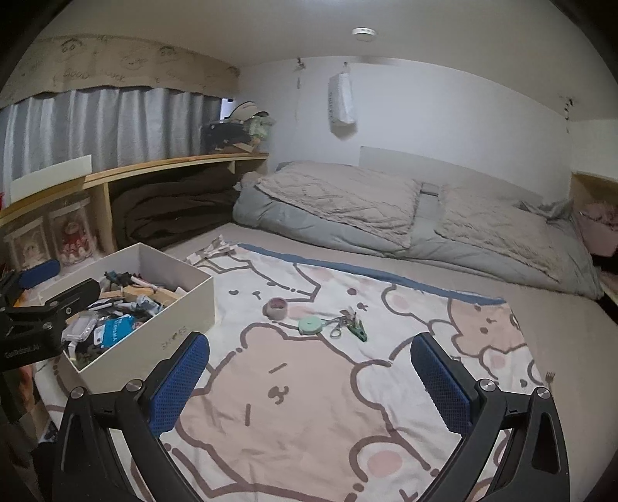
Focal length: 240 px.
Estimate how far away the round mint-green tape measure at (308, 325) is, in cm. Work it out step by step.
True size ~ 5.0 cm
Endpoints: (298, 325), (323, 325)
Size in pixels = 323 - 298 = 25 px
Depth = focal length * true size / size in pixels = 240 * 5.0 / 25 = 48.0 cm
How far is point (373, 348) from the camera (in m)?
0.427
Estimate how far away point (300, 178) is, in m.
0.993
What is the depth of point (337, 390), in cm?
33.3
